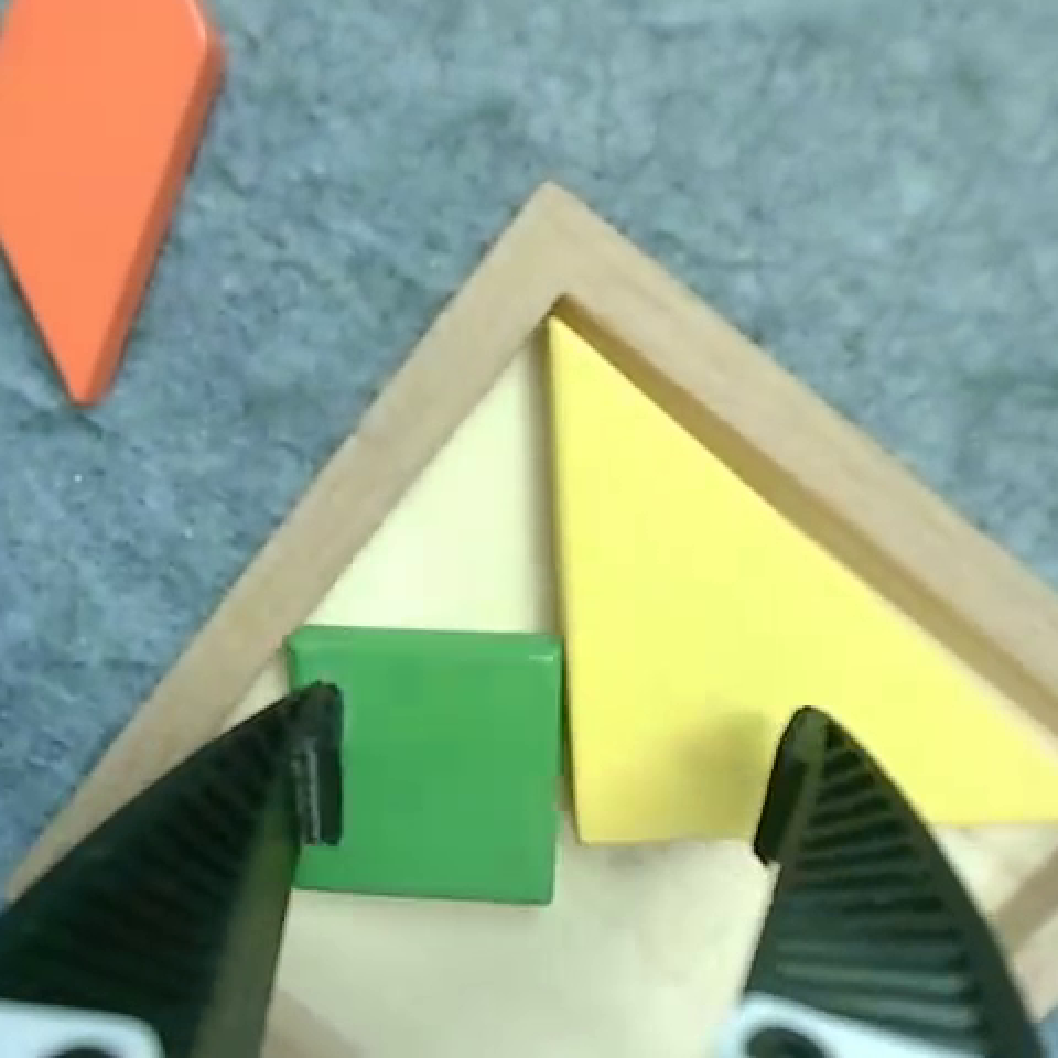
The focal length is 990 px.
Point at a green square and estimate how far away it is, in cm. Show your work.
Location: (433, 761)
Opposite edges: (416, 895), (426, 631)
Apparent span = √((426 - 416)² + (895 - 631)²) = 264 px
True span ≈ 3.6 cm
Depth = focal length × true span / apparent span = 990 × 3.6 / 264 = 13.5 cm
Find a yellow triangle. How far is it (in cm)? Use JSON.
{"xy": [719, 640], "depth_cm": 12.7}
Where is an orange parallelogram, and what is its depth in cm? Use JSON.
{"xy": [91, 166], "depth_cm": 12.2}
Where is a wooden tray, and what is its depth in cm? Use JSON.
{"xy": [347, 508], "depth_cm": 12.9}
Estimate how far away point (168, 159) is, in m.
0.122
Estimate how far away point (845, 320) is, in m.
0.130
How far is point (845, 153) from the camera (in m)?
0.127
